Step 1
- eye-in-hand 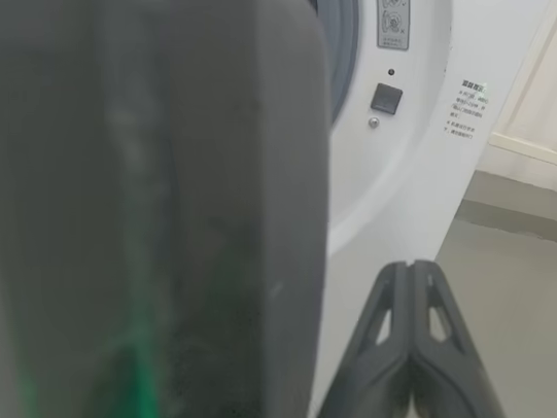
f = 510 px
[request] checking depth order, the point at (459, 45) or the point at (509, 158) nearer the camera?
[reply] the point at (459, 45)
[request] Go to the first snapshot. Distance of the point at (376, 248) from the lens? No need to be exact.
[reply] roughly 45 cm
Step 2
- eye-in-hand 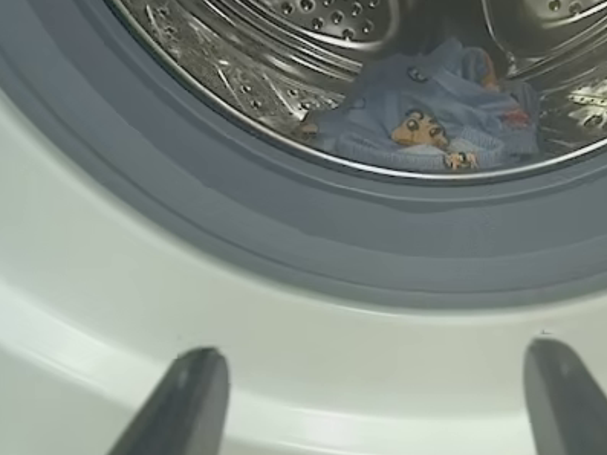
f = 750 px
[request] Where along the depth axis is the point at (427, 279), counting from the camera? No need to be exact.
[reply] roughly 29 cm
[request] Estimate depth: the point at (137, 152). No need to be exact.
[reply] roughly 26 cm
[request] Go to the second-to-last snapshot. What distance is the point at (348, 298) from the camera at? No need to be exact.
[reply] roughly 48 cm
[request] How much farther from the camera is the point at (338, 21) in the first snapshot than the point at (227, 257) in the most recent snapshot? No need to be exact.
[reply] 7 cm
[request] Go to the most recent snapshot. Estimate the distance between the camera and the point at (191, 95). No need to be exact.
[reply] roughly 32 cm
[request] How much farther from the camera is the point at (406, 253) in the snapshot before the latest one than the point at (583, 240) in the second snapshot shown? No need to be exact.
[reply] 19 cm
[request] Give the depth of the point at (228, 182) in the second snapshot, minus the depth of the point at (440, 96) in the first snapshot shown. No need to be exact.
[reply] -9 cm
